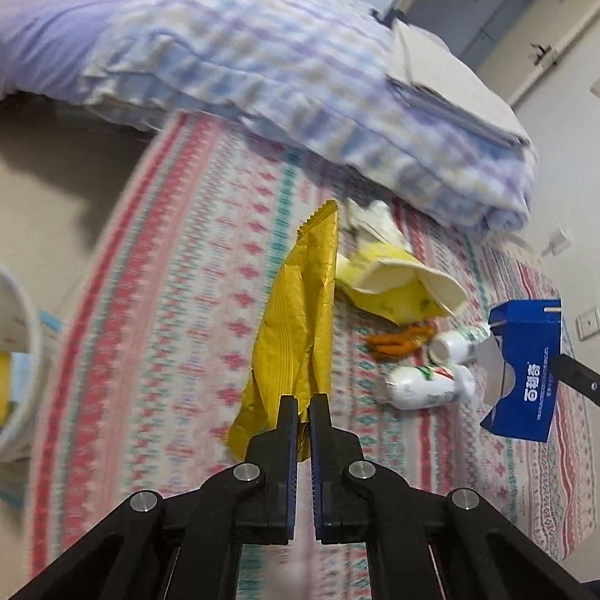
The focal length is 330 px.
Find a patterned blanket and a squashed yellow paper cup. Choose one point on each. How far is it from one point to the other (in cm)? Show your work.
Patterned blanket: pixel (184, 290), depth ≈ 23.5 cm
Squashed yellow paper cup: pixel (396, 285), depth ≈ 28.1 cm
Difference across the image ≈ 16.9 cm
Depth difference = 28.1 - 23.5 = 4.6 cm
Total distance = sqrt(difference across the image^2 + depth difference^2) = sqrt(16.9^2 + 4.6^2) = 17.5 cm
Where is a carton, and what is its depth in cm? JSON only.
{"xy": [525, 366], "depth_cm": 22.4}
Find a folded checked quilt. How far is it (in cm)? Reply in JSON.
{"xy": [315, 84], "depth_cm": 29.9}
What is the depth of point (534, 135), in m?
1.158
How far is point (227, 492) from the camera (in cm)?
6.7
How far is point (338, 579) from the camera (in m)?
0.180
